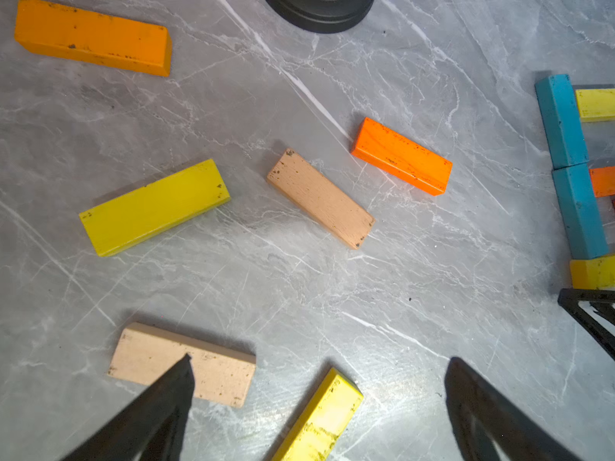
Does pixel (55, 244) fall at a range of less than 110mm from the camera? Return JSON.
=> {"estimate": false}
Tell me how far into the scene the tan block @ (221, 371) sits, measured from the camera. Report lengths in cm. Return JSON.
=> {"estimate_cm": 18.2}
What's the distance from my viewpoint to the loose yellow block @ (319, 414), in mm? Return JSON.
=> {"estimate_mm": 191}
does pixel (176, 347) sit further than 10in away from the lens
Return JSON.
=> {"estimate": false}
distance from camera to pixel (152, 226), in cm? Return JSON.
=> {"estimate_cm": 18.1}
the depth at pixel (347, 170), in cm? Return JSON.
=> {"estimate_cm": 22.1}
